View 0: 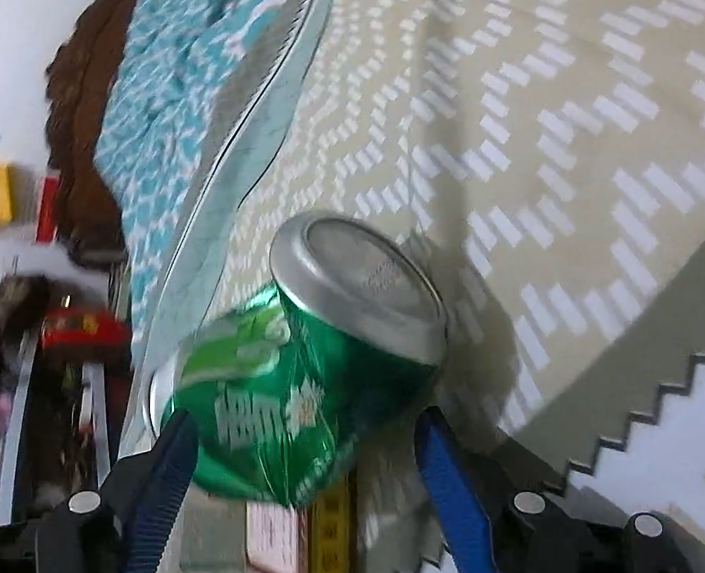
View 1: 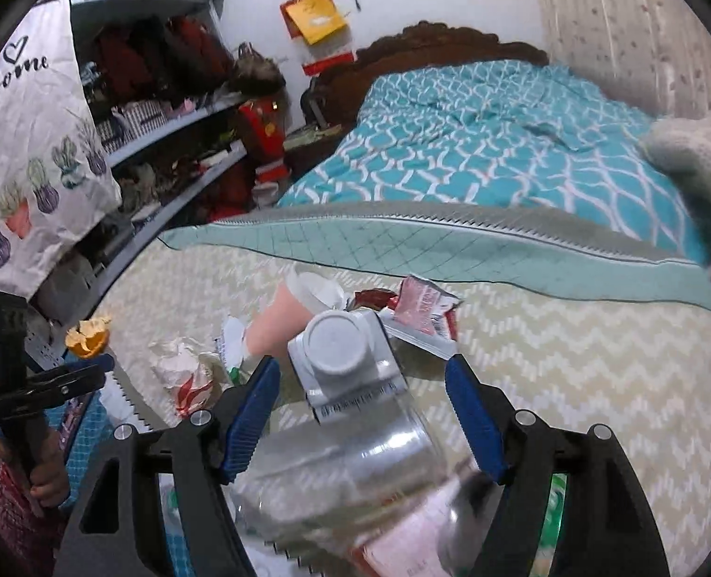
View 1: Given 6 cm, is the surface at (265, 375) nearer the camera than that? no
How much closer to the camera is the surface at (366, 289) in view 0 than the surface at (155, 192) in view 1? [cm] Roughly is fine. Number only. 98
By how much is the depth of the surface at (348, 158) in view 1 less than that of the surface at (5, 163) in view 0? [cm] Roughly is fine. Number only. 86
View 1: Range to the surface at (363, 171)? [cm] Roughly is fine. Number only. 63
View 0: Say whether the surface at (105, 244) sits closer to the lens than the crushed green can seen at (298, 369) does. no
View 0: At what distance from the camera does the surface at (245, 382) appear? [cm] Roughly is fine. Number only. 11
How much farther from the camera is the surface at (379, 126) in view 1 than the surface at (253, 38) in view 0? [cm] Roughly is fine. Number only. 49
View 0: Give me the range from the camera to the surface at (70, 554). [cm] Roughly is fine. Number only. 5
